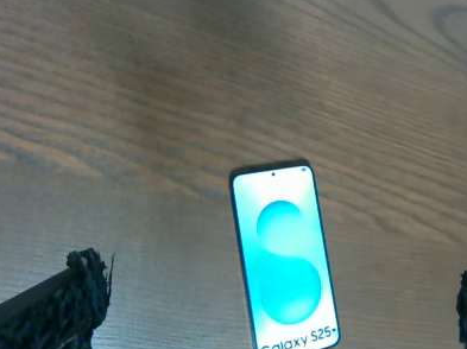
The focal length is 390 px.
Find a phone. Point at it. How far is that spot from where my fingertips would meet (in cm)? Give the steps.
Where the fingertips would meet: pixel (279, 289), depth ≈ 9.5 cm
Phone: pixel (273, 189), depth ≈ 32.6 cm
Ahead = object depth − fingertip depth = 32.6 − 9.5 = 23.1 cm
Right of the fingertips ≈ -0.7 cm
Down from the fingertips ≈ -0.3 cm
Distance = √(ahead² + right² + down²) = √(23.1² + (-0.7)² + (-0.3)²) = 23.1 cm
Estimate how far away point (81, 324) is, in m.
0.092
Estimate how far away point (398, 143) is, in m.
0.391
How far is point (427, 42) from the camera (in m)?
0.425
